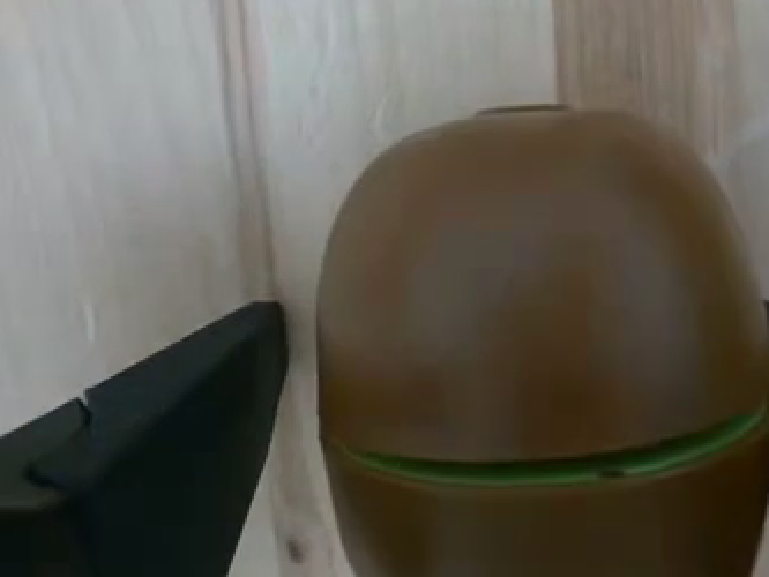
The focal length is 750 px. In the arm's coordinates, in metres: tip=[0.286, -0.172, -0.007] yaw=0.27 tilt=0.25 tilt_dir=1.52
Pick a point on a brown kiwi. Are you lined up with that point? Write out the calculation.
Brown kiwi: pixel (543, 363)
Where the gripper would land: (514, 341)
Offset right in the image: about -0.003 m
Offset up in the image: about 0.008 m (measured parallel to the ground, though from here the point appears below the landing spot)
Image right, in the arm's axes = (cos(yaw), sin(yaw)) = (cos(0.27), sin(0.27)) = (0.964, 0.267)
Image up, in the arm's axes = (-sin(yaw), cos(yaw)) = (-0.267, 0.964)
Move = offset right * image right + offset up * image up = -0.003 * (0.964, 0.267) + 0.008 * (-0.267, 0.964) = (-0.005, 0.007) m
Goal = tip + move = (0.286, -0.172) + (-0.005, 0.007) = (0.281, -0.165) m
Distance to move = sqrt((-0.005)^2 + 0.007^2) = 0.009 m
Lined up (within 0.02 m)? 0.009 < 0.02, so yes
